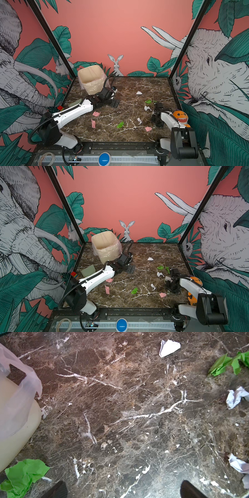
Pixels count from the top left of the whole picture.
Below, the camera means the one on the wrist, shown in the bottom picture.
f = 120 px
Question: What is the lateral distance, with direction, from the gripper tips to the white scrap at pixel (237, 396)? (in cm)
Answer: right by 26.0cm

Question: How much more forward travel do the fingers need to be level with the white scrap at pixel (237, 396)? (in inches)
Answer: 7.5in

